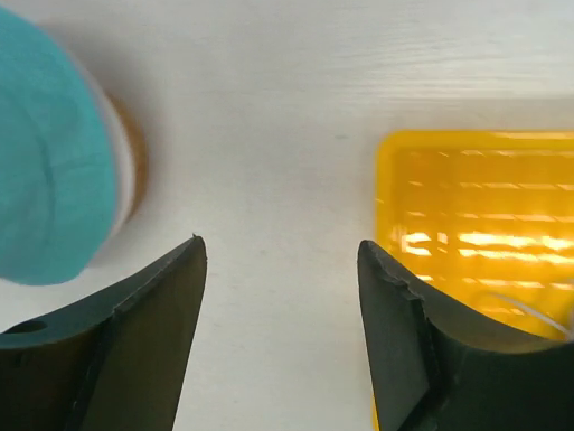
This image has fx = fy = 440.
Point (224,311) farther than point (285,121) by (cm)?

By about 6.5 centimetres.

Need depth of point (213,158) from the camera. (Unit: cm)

Point (213,158) sits about 40.7 centimetres away.

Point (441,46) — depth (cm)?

32.7 centimetres or so.

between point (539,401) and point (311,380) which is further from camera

Point (311,380), by depth.

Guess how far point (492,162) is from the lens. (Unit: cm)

Roughly 33.0 centimetres from the viewpoint.

